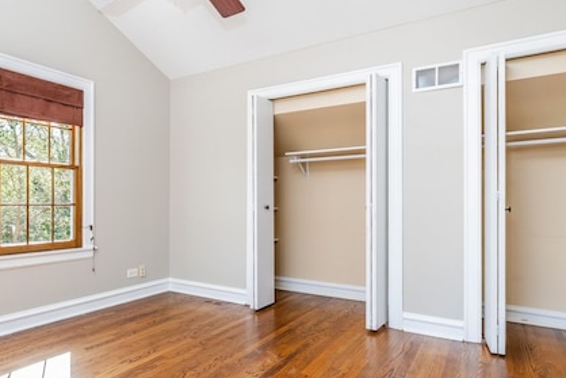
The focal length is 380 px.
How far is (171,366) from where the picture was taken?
7.86 feet

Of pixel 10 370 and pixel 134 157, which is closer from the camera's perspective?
pixel 10 370

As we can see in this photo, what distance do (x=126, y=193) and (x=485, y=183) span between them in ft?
11.3

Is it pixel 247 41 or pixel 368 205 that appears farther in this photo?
pixel 247 41

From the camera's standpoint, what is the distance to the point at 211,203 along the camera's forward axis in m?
4.26

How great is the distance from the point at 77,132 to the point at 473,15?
3629 millimetres

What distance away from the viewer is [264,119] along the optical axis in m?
3.84

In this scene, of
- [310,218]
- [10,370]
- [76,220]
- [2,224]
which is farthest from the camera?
[310,218]

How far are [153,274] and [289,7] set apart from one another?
3.16m

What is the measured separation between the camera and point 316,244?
442cm

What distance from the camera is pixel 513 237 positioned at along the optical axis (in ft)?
11.2

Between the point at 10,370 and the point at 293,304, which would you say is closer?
the point at 10,370

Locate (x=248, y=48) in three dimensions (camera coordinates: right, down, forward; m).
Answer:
(-0.36, -1.43, 3.92)

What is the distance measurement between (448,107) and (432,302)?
158cm

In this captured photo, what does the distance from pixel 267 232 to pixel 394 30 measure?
2.20m

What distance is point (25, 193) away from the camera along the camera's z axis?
10.6 ft

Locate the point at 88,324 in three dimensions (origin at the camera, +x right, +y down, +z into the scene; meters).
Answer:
(-1.73, 1.21, 3.21)

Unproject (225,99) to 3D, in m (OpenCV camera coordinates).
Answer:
(-0.65, -0.99, 4.24)

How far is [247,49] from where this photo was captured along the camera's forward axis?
12.9ft

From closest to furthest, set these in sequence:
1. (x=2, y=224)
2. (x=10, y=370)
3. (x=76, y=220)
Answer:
(x=10, y=370)
(x=2, y=224)
(x=76, y=220)

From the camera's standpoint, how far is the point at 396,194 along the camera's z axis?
10.7 feet

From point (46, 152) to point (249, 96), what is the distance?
1994 millimetres

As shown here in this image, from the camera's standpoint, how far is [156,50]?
4219mm
